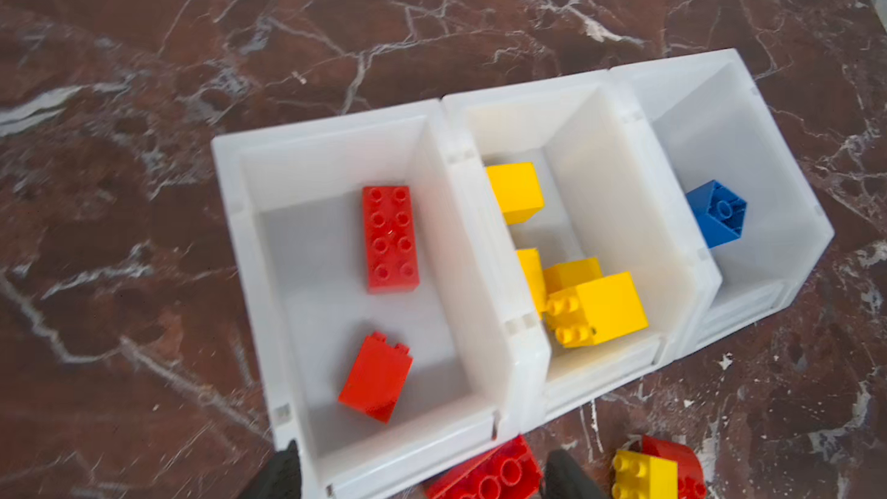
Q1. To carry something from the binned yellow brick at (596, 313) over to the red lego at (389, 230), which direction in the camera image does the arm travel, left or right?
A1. left

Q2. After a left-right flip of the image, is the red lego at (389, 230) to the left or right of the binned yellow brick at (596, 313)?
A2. right

